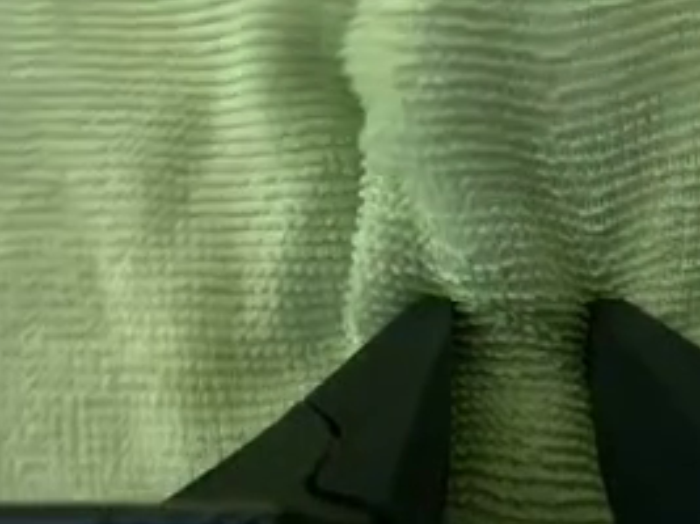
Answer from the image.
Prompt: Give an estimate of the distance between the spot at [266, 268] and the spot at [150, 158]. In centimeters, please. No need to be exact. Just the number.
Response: 2

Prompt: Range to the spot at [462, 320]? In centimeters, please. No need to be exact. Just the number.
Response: 10

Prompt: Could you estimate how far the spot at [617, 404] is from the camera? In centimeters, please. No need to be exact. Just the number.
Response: 9

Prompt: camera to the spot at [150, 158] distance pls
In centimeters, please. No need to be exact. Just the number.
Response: 11

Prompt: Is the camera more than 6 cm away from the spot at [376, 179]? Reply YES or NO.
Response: YES.

